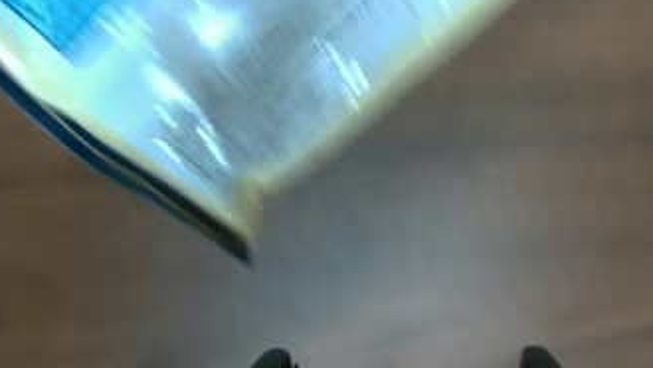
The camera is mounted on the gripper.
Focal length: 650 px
The photo places the spot at pixel (244, 283) at a depth of 263 mm.
From the viewpoint of this photo, the spot at pixel (578, 8) is 208 mm away.
The spot at pixel (169, 327) sits 274 mm from the camera.
The photo places the spot at pixel (471, 248) at a depth of 252 mm.
The camera sees the spot at pixel (373, 184) at a depth of 241 mm.
